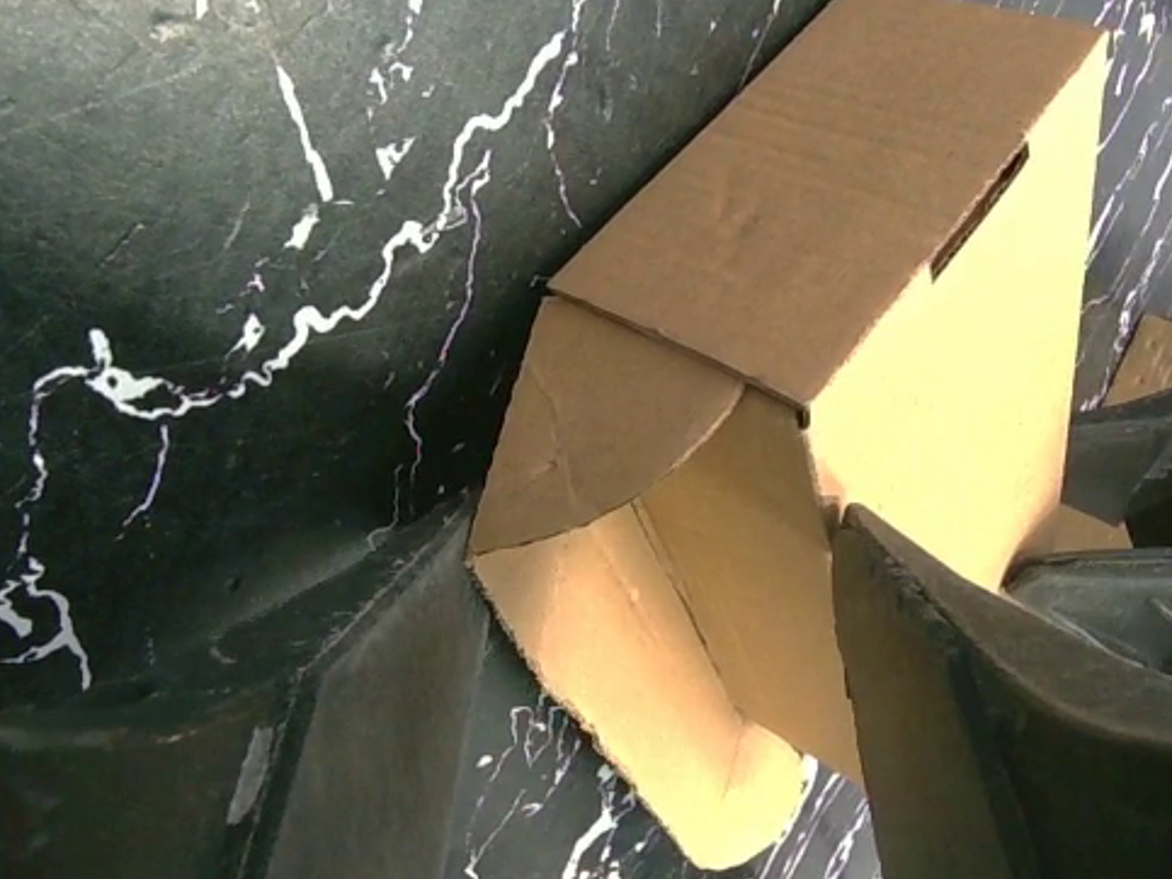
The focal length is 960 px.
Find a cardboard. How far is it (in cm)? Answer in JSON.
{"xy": [823, 316], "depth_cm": 13.3}
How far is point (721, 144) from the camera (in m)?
0.160
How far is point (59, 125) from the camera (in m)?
0.095
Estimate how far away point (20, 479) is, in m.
0.105
